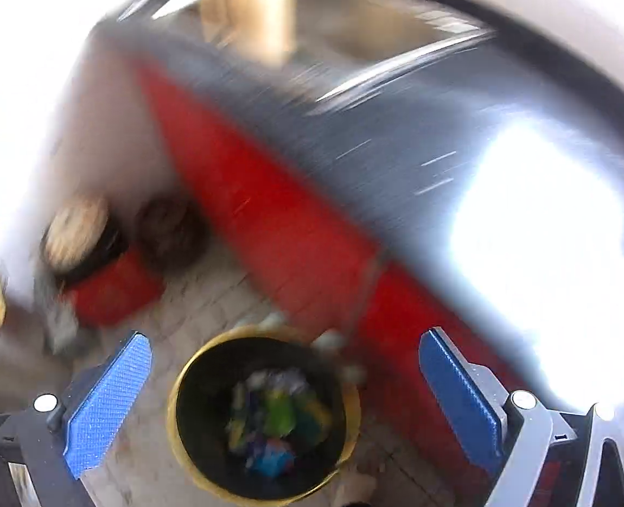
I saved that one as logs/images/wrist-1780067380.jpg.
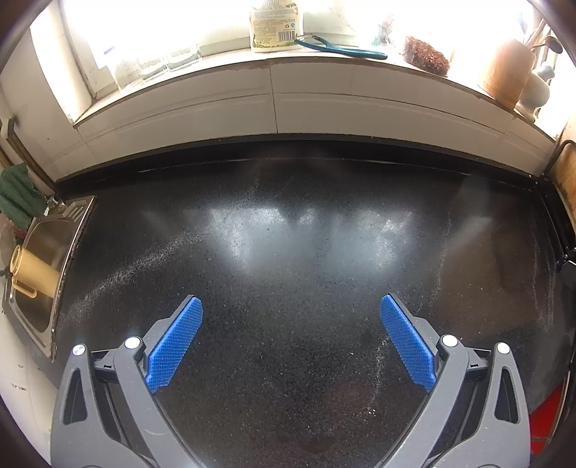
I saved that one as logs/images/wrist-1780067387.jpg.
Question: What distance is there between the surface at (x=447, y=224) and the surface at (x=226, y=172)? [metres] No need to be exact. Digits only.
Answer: 0.37

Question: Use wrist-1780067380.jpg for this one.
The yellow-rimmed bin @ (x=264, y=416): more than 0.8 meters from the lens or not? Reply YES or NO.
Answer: NO

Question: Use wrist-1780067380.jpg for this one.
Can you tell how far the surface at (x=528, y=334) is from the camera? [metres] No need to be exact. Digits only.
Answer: 0.17

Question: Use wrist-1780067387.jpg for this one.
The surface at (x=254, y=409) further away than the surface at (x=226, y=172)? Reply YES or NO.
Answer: NO

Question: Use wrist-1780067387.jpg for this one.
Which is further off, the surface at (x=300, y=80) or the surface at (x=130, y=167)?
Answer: surface at (x=130, y=167)

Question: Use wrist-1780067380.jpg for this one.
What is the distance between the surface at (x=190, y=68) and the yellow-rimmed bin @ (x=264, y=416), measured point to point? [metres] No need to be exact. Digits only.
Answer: 0.56

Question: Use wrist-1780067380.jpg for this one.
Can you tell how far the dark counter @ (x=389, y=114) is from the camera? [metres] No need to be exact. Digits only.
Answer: 0.27

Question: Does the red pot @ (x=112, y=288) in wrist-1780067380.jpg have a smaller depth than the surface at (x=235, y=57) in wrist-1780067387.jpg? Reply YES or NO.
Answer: NO

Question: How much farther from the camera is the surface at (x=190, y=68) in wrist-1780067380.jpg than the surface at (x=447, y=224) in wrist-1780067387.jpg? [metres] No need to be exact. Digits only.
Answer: 0.05

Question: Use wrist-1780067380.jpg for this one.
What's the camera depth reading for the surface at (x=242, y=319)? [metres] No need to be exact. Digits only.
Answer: 0.98

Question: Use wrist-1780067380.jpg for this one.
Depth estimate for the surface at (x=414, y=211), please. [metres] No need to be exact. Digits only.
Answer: 0.22

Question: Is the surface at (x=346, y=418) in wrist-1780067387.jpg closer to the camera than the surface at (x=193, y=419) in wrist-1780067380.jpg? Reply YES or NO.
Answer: YES

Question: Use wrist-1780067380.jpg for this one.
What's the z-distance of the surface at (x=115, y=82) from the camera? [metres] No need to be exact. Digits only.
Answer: 0.68

